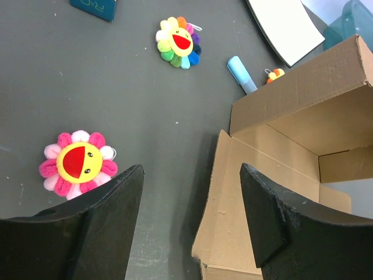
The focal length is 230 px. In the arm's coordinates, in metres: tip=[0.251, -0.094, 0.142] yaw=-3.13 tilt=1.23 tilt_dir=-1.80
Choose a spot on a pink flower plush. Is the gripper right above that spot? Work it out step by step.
Pink flower plush: at (77, 164)
Spot straight below the gripper: (127, 184)
Offset right in the picture ≈ -0.055 m
Offset up in the picture ≈ 0.014 m
Picture right, in the arm's axes = (cos(yaw), sin(yaw)) = (cos(-3.13), sin(-3.13)) = (-1.000, -0.012)
Picture up, in the arm's axes = (-sin(yaw), cos(yaw)) = (0.012, -1.000)
Move = offset right · picture right + offset up · picture up = -0.055 · (-1.000, -0.012) + 0.014 · (0.012, -1.000) = (0.055, -0.013) m
New position = tip + move = (0.251, -0.094) + (0.055, -0.013) = (0.306, -0.107) m
Distance to move = √(0.055² + (-0.013)²) = 0.057 m
Lined up (within 0.02 m)? 0.057 ≥ 0.02, so no
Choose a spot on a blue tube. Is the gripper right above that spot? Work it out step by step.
Blue tube: at (240, 73)
Spot straight below the gripper: (127, 184)
Offset right in the picture ≈ 0.166 m
Offset up in the picture ≈ 0.186 m
Picture right, in the arm's axes = (cos(yaw), sin(yaw)) = (cos(-3.13), sin(-3.13)) = (-1.000, -0.012)
Picture up, in the arm's axes = (-sin(yaw), cos(yaw)) = (0.012, -1.000)
Move = offset right · picture right + offset up · picture up = 0.166 · (-1.000, -0.012) + 0.186 · (0.012, -1.000) = (-0.164, -0.188) m
New position = tip + move = (0.251, -0.094) + (-0.164, -0.188) = (0.087, -0.282) m
Distance to move = √((-0.164)² + (-0.188)²) = 0.249 m
Lined up (within 0.02 m)? 0.249 ≥ 0.02, so no
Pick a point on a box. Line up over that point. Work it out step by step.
Box: at (280, 151)
Spot straight below the gripper: (127, 184)
Offset right in the picture ≈ 0.275 m
Offset up in the picture ≈ 0.073 m
Picture right, in the arm's axes = (cos(yaw), sin(yaw)) = (cos(-3.13), sin(-3.13)) = (-1.000, -0.012)
Picture up, in the arm's axes = (-sin(yaw), cos(yaw)) = (0.012, -1.000)
Move = offset right · picture right + offset up · picture up = 0.275 · (-1.000, -0.012) + 0.073 · (0.012, -1.000) = (-0.274, -0.076) m
New position = tip + move = (0.251, -0.094) + (-0.274, -0.076) = (-0.023, -0.170) m
Distance to move = √((-0.274)² + (-0.076)²) = 0.284 m
Lined up before the move (within 0.02 m)? 0.284 ≥ 0.02, so no
